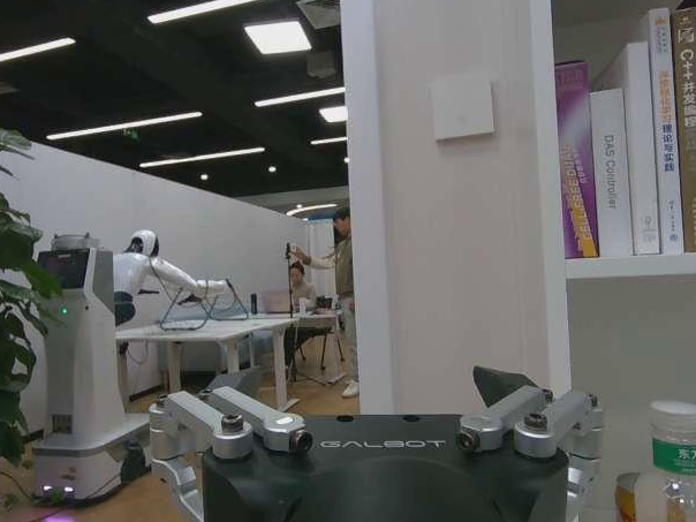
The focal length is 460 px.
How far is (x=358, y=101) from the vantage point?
72.2 cm

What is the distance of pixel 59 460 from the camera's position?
2.13 meters

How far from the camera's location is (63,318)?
221.1cm

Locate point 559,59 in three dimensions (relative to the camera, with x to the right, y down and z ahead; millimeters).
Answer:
(295, -282, 642)

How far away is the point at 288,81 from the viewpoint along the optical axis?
6.10 metres

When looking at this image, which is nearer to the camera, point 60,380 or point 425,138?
point 425,138

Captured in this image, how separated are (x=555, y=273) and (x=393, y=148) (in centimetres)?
37.1

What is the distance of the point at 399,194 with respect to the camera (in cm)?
71.3

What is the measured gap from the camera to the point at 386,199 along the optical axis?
0.72m

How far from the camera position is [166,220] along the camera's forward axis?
455.1 cm

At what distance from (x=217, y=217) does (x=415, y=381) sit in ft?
16.11

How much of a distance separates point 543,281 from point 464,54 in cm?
41.6

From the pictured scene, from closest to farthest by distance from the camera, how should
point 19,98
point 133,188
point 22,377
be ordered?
point 22,377 < point 133,188 < point 19,98

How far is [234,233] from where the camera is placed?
5.54m

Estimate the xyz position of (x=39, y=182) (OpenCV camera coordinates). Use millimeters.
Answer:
(-2332, -593, 3428)

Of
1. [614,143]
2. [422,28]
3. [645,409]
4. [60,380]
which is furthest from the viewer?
[60,380]

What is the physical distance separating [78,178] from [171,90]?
9.814 feet

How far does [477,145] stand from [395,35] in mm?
220

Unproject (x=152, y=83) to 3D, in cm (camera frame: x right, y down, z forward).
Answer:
(-257.8, -234.2, 601.9)

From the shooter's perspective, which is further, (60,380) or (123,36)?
(123,36)

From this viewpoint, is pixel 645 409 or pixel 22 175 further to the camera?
pixel 22 175

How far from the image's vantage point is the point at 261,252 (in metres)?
5.99

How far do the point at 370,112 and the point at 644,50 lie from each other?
1.208 feet
